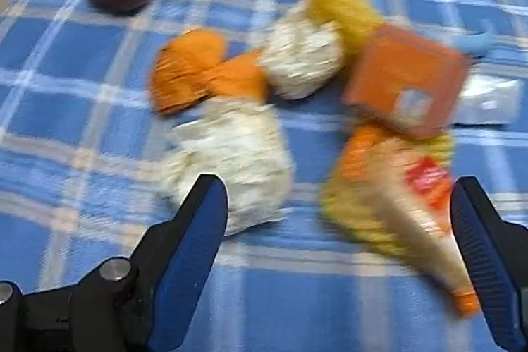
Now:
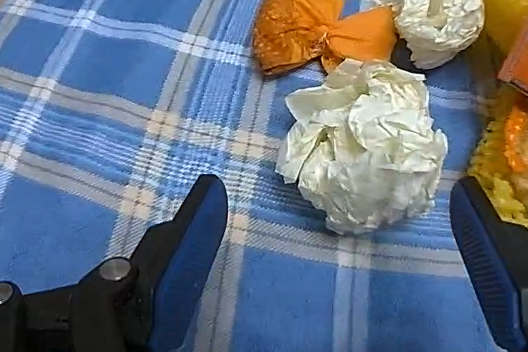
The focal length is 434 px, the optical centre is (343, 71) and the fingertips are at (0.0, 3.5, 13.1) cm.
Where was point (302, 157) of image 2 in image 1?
[172, 178]
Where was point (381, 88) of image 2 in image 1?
[231, 120]
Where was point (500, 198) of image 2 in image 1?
[347, 205]
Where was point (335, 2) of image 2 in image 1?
[215, 49]
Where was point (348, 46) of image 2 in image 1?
[227, 85]
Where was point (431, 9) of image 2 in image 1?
[294, 48]
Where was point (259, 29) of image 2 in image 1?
[153, 78]
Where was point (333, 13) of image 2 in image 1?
[215, 58]
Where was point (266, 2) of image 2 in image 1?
[158, 55]
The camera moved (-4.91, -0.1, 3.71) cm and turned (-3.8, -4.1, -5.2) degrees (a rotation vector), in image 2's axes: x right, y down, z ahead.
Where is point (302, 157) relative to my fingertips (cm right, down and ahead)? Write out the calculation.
Match in image 1: (172, 178)
Lens distortion: too large to triangulate
Depth ≈ 13.8 cm
Right of the camera = (x − centre x) × depth ÷ focal length = (302 − 343) × 13.8 ÷ 434 = -1.3 cm
Down from the camera = (y − centre y) × depth ÷ focal length = (157 − 71) × 13.8 ÷ 434 = 2.7 cm
Offset = (right, down, depth) − fingertips = (-1.3, 2.7, 13.8) − (0.0, 3.5, 13.1) = (-1.3, -0.8, 0.7) cm
Between the fingers? maybe
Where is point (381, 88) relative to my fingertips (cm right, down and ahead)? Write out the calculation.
Match in image 1: (231, 120)
Lens distortion: small
Corrected for the turn = (231, 120) rotated by (3.8, 4.1, 5.2) degrees = (261, 82)
Shift in x = 261 − 381 = -120 px
Pixels from centre = 261 − 343 = -82 px
Depth = (focal length × move right − pixels from centre × move ahead) ÷ shift = (434 × (-4.91) − (-82) × 3.71) ÷ (-120) = (-2130.94 − (-304.22)) ÷ (-120) = -1826.72 ÷ (-120) = 15.2 cm
Right of the camera = (x − centre x) × depth ÷ focal length = (381 − 343) × 15.2 ÷ 434 = 1.3 cm
Down from the camera = (y − centre y) × depth ÷ focal length = (88 − 71) × 15.2 ÷ 434 = 0.6 cm
Offset = (right, down, depth) − fingertips = (1.3, 0.6, 15.2) − (0.0, 3.5, 13.1) = (1.3, -2.9, 2.1) cm
Between the fingers? no
